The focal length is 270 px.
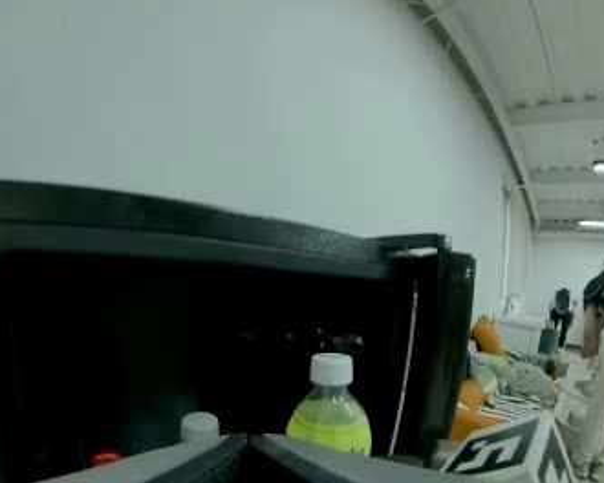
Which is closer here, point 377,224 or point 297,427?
point 297,427

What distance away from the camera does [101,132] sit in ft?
1.41

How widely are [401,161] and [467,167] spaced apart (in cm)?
100.9

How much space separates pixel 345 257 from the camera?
21.9 centimetres

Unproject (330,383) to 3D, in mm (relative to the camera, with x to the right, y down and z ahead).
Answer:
(22, 97, 176)

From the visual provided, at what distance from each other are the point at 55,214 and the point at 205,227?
0.07 meters

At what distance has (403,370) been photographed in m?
0.27

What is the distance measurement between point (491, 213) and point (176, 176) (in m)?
2.59

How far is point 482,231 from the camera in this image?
205.0 cm

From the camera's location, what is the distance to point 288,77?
30.01 inches

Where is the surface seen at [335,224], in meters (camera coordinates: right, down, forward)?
(0.100, -0.052, 0.840)

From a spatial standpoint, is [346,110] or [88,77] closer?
[88,77]

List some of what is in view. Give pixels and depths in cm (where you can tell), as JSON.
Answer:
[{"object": "white cap", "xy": [198, 429], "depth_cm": 21.9}, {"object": "fridge", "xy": [191, 332]}, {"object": "marker cube", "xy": [496, 450]}, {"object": "drink", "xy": [328, 410], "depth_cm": 16.9}, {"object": "red cap", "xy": [103, 458]}]

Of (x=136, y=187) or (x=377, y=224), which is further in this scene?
(x=377, y=224)

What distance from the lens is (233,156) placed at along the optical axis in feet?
2.04

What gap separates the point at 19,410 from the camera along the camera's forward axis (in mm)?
88

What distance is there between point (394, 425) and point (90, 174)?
1.967 ft

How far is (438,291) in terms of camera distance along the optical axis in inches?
10.00
